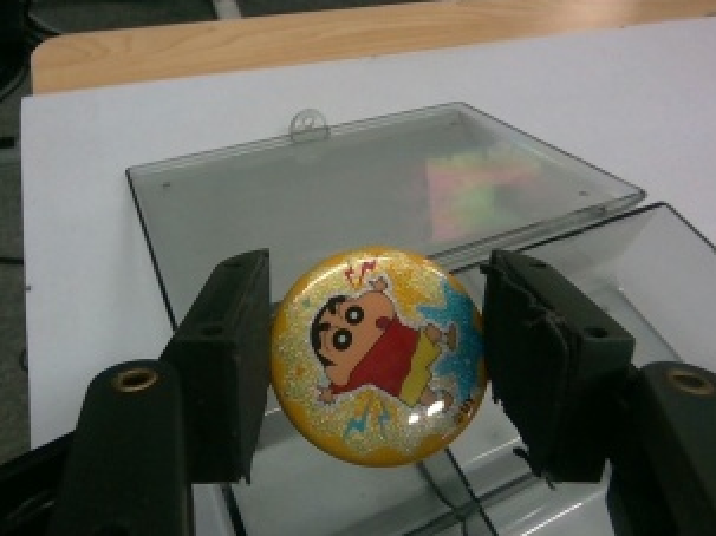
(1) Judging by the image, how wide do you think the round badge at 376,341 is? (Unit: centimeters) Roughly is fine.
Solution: The true width of the round badge at 376,341 is 4 cm.
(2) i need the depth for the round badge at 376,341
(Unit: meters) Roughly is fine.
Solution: The round badge at 376,341 sits 0.09 m from the camera.
